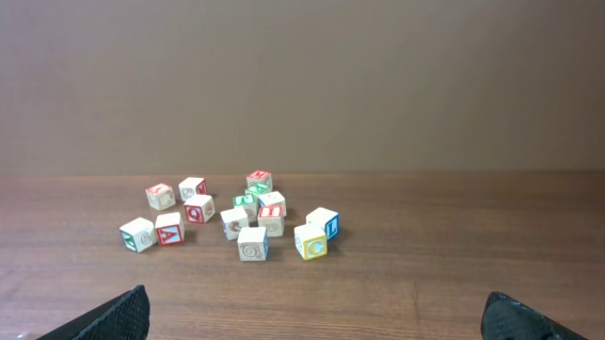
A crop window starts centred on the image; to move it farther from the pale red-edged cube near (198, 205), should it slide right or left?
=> right
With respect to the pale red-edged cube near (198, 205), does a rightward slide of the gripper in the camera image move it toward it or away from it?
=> away from it
